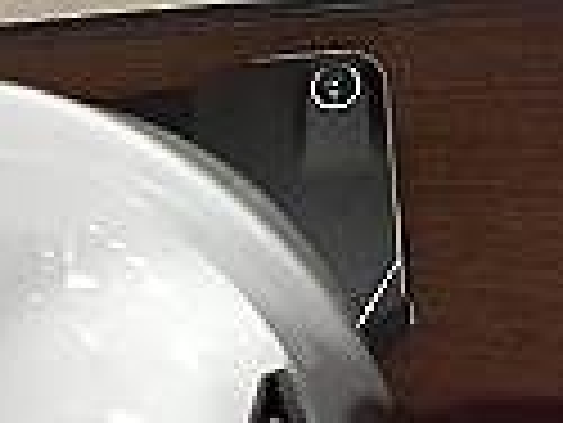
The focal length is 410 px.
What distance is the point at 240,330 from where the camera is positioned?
0.15 metres

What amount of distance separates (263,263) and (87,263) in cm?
8.5

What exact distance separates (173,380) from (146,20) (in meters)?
0.87

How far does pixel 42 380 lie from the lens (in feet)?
0.50

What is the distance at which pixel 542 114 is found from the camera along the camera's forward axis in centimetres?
62.8

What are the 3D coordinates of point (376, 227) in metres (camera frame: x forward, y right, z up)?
(0.424, 0.096, -0.016)

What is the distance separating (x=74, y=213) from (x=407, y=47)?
0.58 m

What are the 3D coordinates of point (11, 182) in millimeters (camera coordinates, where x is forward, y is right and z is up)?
(140, -97, 11)

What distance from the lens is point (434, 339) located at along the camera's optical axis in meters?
0.59

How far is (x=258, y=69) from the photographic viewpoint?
0.50 meters

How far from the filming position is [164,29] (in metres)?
0.79

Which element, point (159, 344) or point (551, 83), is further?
point (551, 83)

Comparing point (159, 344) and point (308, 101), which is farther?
point (308, 101)

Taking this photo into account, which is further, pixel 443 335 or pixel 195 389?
pixel 443 335

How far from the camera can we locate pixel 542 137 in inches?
24.61

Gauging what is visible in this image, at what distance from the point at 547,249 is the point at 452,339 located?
186 millimetres

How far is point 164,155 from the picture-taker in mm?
109
